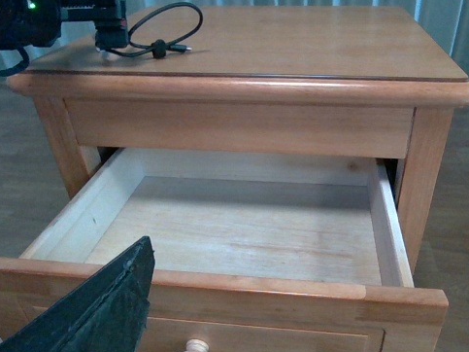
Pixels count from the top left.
Which one, up or down in the camera frame, makes the tool point straight at the drawer near (284, 268)? -> Down
